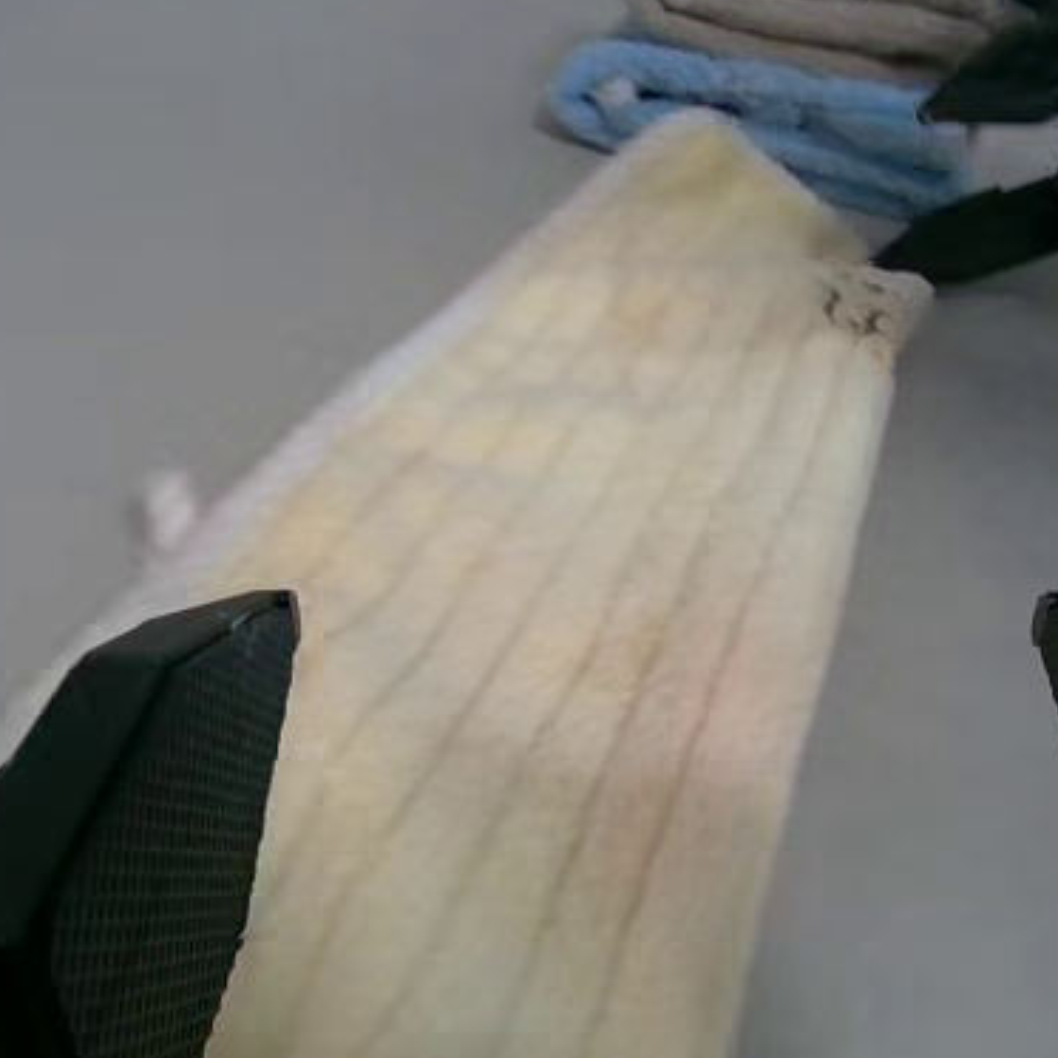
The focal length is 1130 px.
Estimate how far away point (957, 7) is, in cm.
40.8
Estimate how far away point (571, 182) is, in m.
0.392
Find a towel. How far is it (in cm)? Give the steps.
Position in the image: (849, 137)
Edges: (556, 74), (962, 169)
Size in pixels = √((962 - 556)² + (169 - 74)²) = 417 px
True size ≈ 15.7 cm
Distance from the camera = focal length · true size / size in pixels = 1130 · 15.7 / 417 = 42.5 cm
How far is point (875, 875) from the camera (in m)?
0.178
